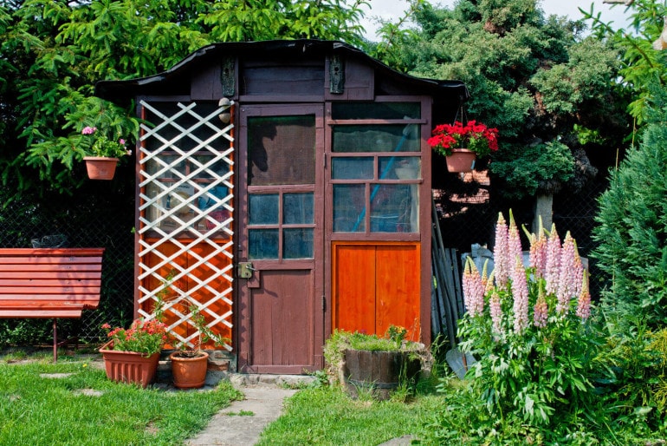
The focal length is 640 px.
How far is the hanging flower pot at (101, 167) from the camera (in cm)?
667.2
